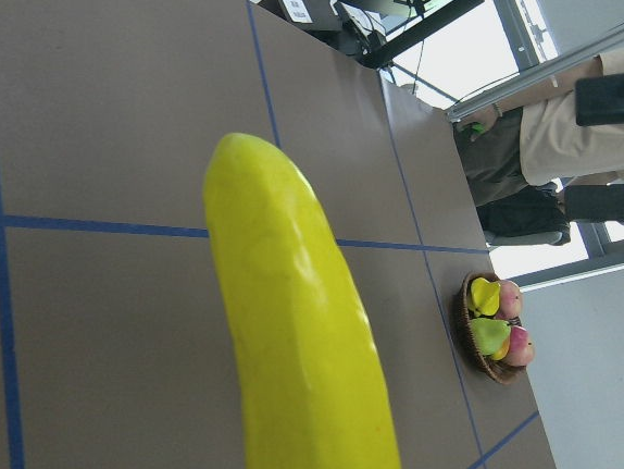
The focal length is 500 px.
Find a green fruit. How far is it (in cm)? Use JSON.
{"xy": [489, 332], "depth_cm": 96.4}
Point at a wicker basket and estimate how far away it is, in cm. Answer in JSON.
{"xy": [501, 372], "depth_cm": 99.4}
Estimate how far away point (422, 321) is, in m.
0.855
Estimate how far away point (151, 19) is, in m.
0.588
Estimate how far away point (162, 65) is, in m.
0.577
